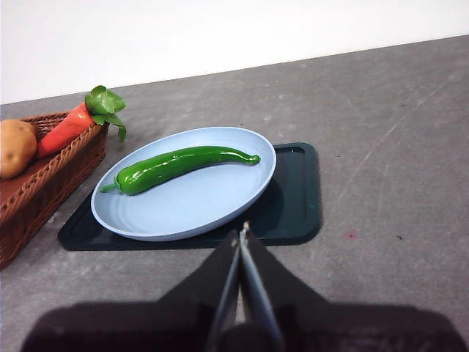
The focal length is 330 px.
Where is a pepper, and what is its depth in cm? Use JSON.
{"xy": [175, 165], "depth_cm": 37.9}
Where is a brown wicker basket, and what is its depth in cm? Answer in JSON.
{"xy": [37, 191], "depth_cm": 33.3}
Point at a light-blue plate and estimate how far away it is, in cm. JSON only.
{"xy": [198, 208], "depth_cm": 33.8}
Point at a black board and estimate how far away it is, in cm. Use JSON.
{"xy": [297, 198], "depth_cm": 32.6}
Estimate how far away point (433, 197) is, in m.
0.296
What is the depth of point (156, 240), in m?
0.292
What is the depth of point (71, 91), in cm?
81.9
